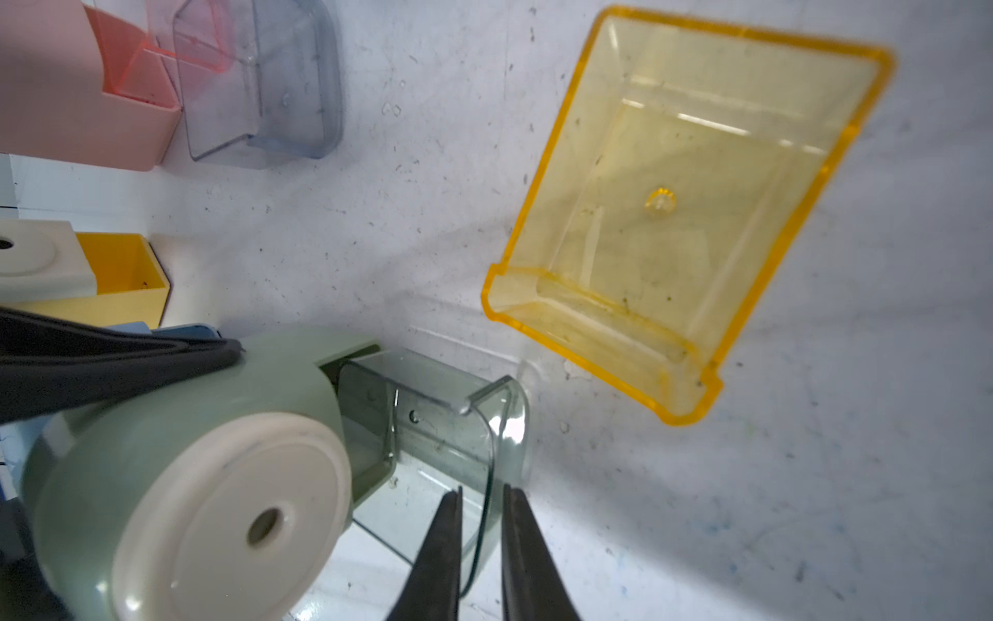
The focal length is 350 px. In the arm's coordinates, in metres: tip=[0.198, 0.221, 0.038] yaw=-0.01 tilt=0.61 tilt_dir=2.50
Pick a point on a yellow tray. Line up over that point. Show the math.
Yellow tray: pixel (671, 215)
Where the gripper would land: (518, 467)
Gap right in the picture: about 0.040 m
Gap up in the picture: about 0.074 m
Picture right, in the arm's axes = (cos(yaw), sin(yaw)) = (cos(-0.01), sin(-0.01)) = (1.000, -0.010)
Picture up, in the arm's axes = (-sin(yaw), cos(yaw)) = (0.010, 1.000)
Move = gap right * picture right + gap up * picture up = 0.040 * (1.000, -0.010) + 0.074 * (0.010, 1.000) = (0.041, 0.074) m
New position = tip + move = (0.198, 0.221) + (0.041, 0.074) = (0.239, 0.295) m
Length of the move = sqrt(0.041^2 + 0.074^2) = 0.085 m
Lined up before moving (within 0.02 m)? 0.085 >= 0.02, so no
